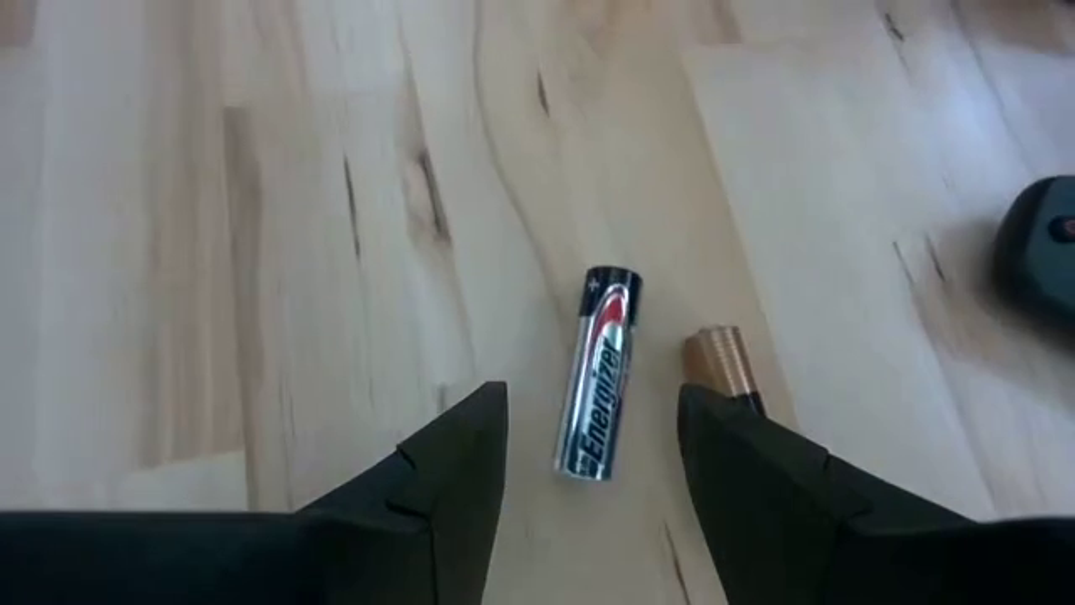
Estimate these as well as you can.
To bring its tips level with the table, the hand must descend 23 mm.
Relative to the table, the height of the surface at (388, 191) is 0 mm.
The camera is 132 mm above the table.
